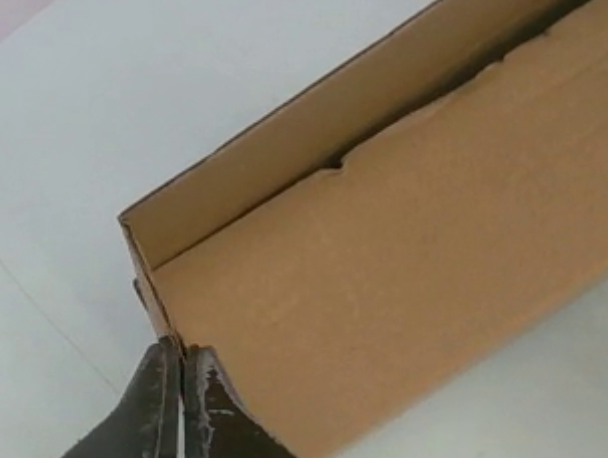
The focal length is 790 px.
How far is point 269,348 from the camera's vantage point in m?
0.201

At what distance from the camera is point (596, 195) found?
0.223m

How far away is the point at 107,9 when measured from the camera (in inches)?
20.54

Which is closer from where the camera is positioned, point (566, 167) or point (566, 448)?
point (566, 167)

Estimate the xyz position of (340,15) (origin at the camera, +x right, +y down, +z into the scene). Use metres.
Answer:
(0.020, -0.131, 0.497)

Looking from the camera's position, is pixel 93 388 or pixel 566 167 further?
pixel 93 388

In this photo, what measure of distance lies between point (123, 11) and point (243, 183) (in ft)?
1.164

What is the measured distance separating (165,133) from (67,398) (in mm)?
168

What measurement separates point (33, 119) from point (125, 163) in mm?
76

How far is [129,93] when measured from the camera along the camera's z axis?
483mm

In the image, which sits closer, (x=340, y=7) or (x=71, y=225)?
(x=71, y=225)

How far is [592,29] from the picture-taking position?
9.29 inches

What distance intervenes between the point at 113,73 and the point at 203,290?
324 millimetres

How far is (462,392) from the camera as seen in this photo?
374 millimetres

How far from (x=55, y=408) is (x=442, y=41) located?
27.2 cm

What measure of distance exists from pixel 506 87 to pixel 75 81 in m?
0.336

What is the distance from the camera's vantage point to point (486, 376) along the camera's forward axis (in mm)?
376

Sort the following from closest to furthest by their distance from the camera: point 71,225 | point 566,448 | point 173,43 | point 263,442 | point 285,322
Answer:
point 263,442 → point 285,322 → point 566,448 → point 71,225 → point 173,43

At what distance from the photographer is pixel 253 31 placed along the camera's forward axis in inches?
19.61

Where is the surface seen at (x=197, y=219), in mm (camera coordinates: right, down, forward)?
(-28, -2, 206)

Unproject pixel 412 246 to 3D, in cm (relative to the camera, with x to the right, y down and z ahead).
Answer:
(2.8, 0.5, 21.5)

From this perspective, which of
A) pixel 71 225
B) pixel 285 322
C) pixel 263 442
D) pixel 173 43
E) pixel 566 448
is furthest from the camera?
pixel 173 43

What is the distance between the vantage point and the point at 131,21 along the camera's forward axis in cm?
51.3
